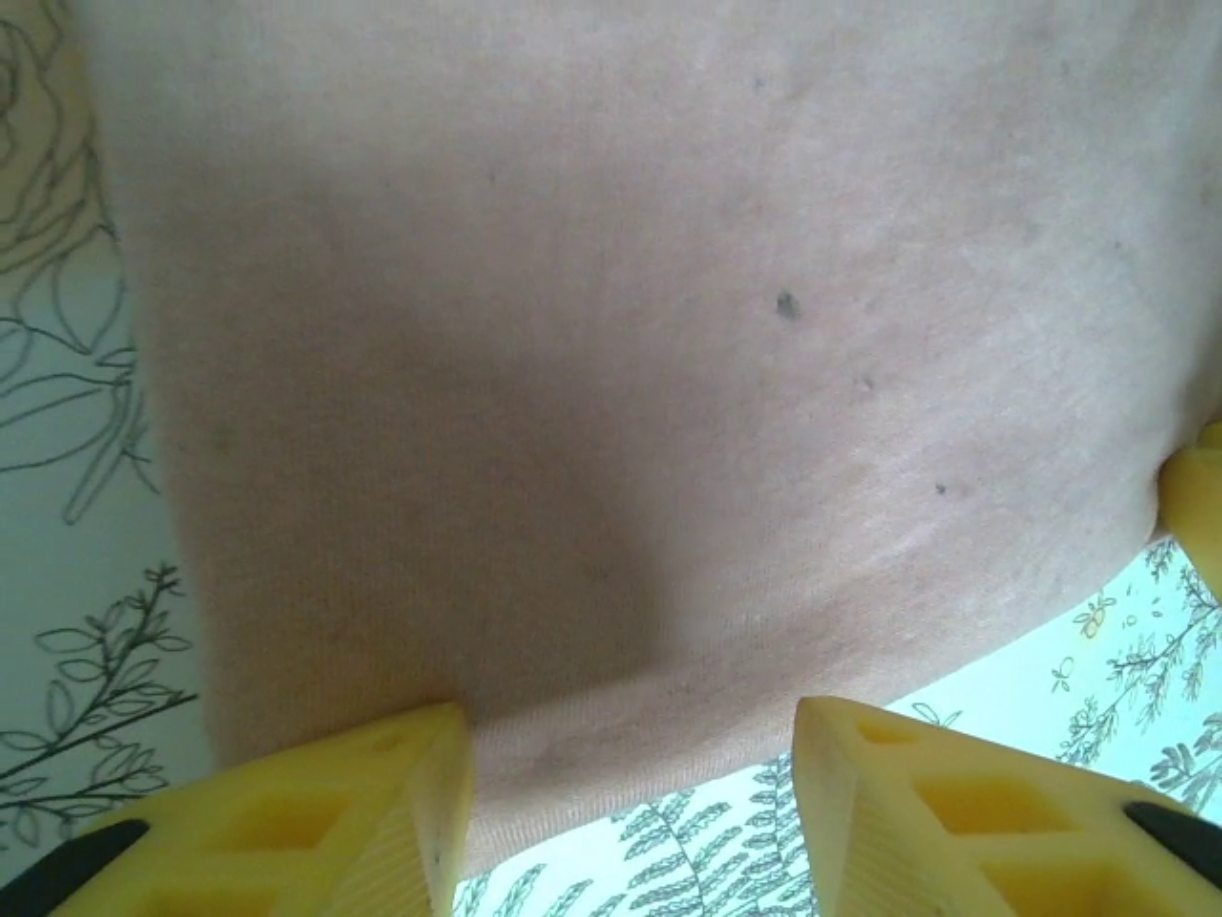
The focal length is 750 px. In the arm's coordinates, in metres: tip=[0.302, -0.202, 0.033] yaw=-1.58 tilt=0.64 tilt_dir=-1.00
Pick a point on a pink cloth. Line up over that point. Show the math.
Pink cloth: at (646, 373)
Where the gripper would land: (580, 693)
Error right in the picture ≈ 0.013 m
Error up in the picture ≈ 0.045 m
Picture right, in the arm's axes = (cos(yaw), sin(yaw)) = (cos(-1.58), sin(-1.58)) = (-0.009, -1.000)
Picture up, in the arm's axes = (-sin(yaw), cos(yaw)) = (1.000, -0.009)
Move = error right × picture right + error up × picture up = 0.013 × (-0.009, -1.000) + 0.045 × (1.000, -0.009) = (0.045, -0.013) m
Goal = tip + move = (0.302, -0.202) + (0.045, -0.013) = (0.347, -0.215) m
Length of the move = √(0.045² + (-0.013)²) = 0.047 m
Lined up already (within 0.02 m)? 0.047 ≥ 0.02, so no
